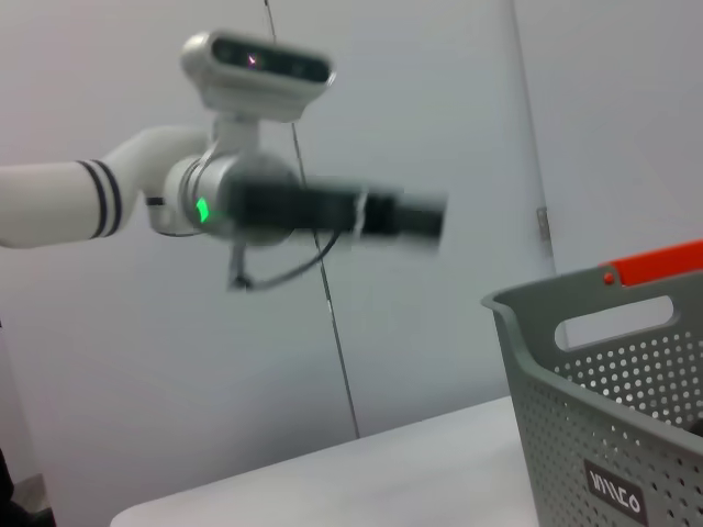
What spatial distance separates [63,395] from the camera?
2.789ft

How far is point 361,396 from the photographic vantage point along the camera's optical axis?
891 millimetres

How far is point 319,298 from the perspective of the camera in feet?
2.849

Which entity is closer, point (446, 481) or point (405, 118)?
point (446, 481)

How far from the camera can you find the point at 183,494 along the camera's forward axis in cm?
76.1

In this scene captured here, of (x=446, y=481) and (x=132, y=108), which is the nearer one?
(x=446, y=481)

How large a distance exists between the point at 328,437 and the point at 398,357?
0.142m

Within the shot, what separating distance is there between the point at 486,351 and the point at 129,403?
472 millimetres

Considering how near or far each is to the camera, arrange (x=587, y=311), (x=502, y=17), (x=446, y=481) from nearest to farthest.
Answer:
(x=587, y=311), (x=446, y=481), (x=502, y=17)

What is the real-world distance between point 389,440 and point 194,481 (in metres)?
0.278

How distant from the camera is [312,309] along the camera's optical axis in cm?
86.9

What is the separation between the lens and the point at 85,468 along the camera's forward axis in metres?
0.864

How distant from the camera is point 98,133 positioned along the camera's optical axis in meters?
0.816

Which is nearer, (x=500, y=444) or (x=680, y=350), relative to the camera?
(x=680, y=350)

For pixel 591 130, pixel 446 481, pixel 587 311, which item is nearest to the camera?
pixel 587 311

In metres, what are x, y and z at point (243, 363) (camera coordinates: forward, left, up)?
(0.869, 0.150, -0.128)

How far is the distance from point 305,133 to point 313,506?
1.457 ft

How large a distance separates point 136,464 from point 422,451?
0.385 m

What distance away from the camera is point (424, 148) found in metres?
0.857

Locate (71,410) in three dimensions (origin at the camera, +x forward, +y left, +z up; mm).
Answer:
(853, 364, -184)

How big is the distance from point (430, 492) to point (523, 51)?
0.541 m

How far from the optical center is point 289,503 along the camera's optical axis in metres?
0.682

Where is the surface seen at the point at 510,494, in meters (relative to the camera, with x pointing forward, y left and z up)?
(0.607, -0.138, -0.208)
